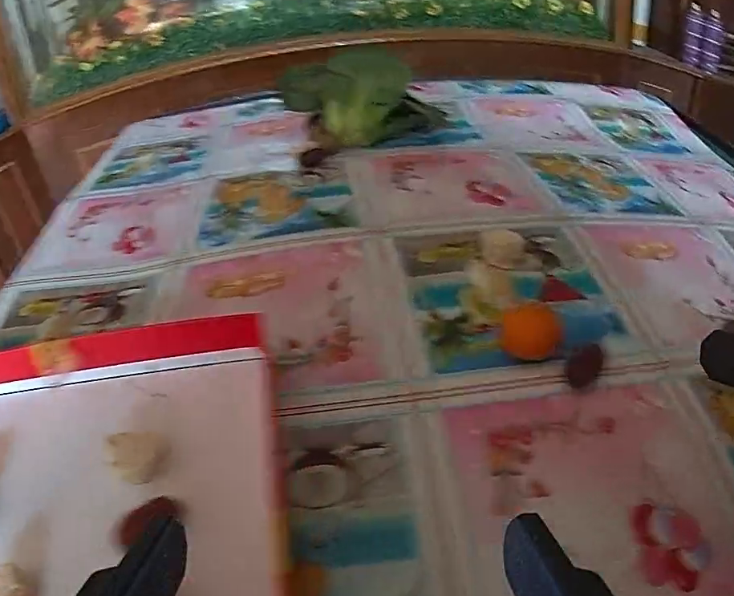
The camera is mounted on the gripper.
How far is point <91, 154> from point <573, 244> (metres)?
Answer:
1.299 m.
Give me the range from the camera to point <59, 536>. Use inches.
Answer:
6.3 in.
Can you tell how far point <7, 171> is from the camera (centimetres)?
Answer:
108.5 cm.
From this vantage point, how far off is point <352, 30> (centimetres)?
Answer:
117.3 cm.
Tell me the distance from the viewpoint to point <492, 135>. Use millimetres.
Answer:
485 mm.
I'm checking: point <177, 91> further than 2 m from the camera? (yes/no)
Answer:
No.
